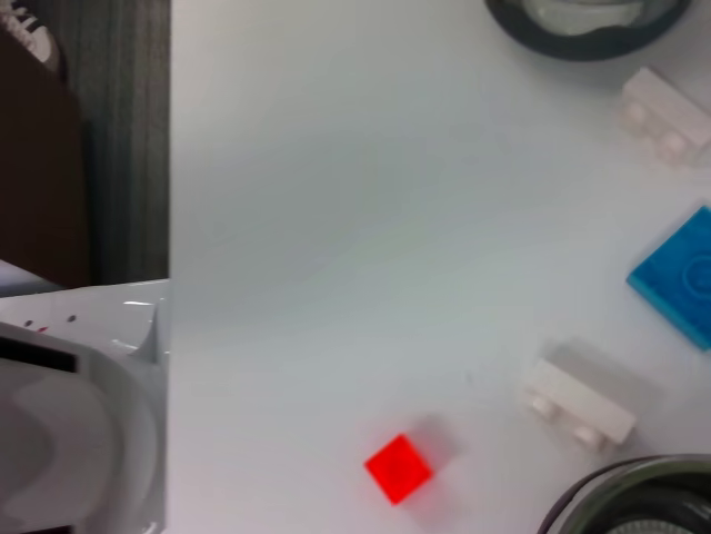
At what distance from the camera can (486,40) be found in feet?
0.808

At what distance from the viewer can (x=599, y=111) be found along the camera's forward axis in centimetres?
23.2

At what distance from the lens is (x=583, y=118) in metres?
0.233

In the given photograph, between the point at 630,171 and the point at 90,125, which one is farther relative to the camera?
the point at 90,125

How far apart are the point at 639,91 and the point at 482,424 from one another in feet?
0.404

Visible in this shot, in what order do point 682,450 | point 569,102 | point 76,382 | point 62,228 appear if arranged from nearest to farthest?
1. point 682,450
2. point 569,102
3. point 76,382
4. point 62,228

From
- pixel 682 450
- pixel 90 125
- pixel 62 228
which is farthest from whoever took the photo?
pixel 90 125

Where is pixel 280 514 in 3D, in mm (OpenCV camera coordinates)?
(-27, 79, 219)

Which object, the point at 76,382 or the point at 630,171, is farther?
the point at 76,382

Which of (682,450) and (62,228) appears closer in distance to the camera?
(682,450)

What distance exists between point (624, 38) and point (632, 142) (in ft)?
0.117

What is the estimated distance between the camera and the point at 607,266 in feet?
0.721

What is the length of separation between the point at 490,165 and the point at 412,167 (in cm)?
2.7

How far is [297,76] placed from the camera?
0.257 metres

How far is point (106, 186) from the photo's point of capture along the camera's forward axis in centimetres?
109.3

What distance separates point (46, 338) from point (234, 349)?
16.47 inches

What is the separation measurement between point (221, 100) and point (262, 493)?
0.476 feet

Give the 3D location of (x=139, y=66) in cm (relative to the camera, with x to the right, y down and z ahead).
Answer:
(-37.6, -34.1, 114.1)

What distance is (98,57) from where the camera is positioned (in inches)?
45.66

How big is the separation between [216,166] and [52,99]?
0.958 m

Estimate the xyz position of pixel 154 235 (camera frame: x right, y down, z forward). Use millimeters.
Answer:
(-325, -53, 1057)

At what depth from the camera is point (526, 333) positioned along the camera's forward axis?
21.9 centimetres

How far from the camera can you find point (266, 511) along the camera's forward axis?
220mm
